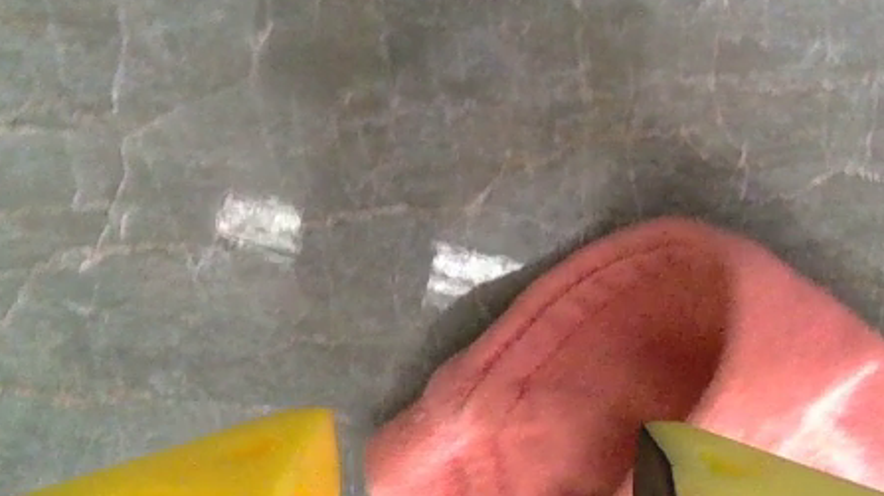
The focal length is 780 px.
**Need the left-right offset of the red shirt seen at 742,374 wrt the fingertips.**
It comes to 3.8cm to the right.

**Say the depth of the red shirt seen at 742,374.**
Roughly 11.4cm from the viewpoint.

